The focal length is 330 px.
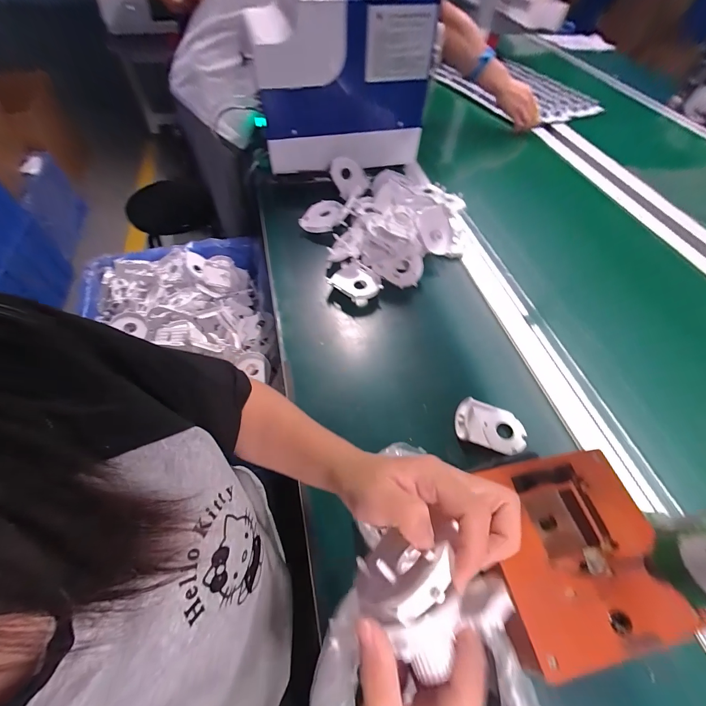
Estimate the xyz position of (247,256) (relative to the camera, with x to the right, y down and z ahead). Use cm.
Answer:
(-27.8, -25.4, 86.0)

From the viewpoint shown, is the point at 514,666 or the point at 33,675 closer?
the point at 33,675

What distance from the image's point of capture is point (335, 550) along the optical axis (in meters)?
0.335

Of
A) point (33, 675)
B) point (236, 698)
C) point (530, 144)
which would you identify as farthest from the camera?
point (530, 144)

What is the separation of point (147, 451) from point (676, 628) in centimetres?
41.9

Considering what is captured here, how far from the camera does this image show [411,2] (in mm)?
518

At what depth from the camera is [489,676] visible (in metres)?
0.285

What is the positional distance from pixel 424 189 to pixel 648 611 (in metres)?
0.705

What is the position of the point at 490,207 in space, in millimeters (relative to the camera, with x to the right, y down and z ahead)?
(430, -456, 1024)

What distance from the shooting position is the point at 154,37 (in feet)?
4.977

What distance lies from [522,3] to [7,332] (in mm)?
2062

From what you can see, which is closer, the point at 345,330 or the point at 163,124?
the point at 345,330

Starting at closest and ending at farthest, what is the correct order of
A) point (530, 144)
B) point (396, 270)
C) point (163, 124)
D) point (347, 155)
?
1. point (396, 270)
2. point (347, 155)
3. point (530, 144)
4. point (163, 124)

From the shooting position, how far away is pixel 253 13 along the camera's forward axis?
0.620 meters

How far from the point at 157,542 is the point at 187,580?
41 millimetres

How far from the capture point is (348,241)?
57.8 cm

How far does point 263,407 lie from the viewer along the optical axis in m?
0.331

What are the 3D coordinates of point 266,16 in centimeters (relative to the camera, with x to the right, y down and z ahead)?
(-15.9, -61.9, 60.1)

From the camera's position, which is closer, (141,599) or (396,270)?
(141,599)

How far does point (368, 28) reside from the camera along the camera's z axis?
546 mm

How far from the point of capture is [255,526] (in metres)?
0.281

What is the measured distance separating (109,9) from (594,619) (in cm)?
259.2

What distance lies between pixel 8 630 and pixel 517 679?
1.130ft
